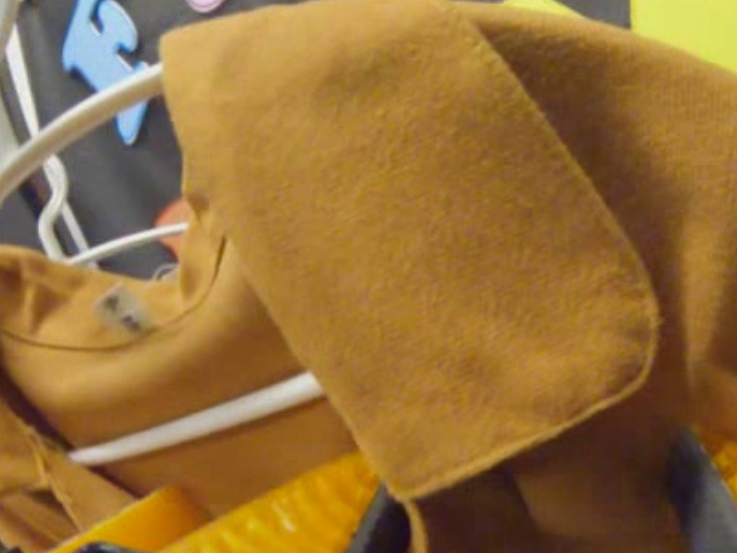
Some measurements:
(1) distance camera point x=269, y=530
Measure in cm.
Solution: 10.5 cm
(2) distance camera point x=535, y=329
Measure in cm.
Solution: 10.0 cm
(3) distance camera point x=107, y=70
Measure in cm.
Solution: 88.6 cm
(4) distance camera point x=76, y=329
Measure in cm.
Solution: 17.4 cm
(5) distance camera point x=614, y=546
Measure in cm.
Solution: 12.2 cm
